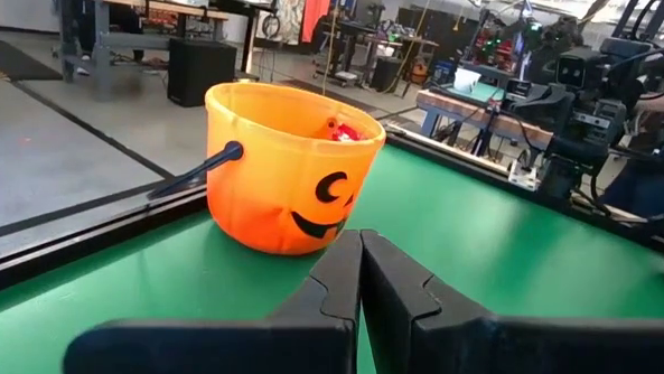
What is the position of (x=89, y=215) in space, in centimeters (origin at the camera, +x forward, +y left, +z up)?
(169.3, 114.8, -13.5)

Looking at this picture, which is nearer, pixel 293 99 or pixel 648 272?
pixel 293 99

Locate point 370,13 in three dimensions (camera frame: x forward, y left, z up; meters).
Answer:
(5.186, -0.547, 2.491)

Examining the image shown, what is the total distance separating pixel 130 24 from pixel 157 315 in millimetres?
3974

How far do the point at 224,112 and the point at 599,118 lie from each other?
489mm

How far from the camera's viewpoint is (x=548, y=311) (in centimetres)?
38.3

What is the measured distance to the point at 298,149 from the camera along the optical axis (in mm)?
278

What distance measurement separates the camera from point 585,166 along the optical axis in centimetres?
62.2

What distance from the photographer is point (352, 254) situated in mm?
86

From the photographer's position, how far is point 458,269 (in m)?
0.416

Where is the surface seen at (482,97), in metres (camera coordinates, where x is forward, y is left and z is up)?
(1.952, -0.809, 0.481)

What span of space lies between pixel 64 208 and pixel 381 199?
1.785 meters

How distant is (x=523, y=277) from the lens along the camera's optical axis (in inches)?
17.09

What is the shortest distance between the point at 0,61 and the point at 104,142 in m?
2.028

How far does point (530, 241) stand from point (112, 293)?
1.709ft

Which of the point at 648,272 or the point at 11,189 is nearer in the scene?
the point at 648,272

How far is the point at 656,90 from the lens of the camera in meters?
0.542

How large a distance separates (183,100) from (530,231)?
3494 millimetres

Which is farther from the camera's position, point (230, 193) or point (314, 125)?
point (314, 125)

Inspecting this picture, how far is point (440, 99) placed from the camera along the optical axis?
175.5 centimetres

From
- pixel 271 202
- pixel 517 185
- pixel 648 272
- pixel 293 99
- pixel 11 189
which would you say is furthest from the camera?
pixel 11 189

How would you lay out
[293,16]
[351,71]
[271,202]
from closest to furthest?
[271,202], [293,16], [351,71]

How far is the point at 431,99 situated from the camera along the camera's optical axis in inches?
70.16
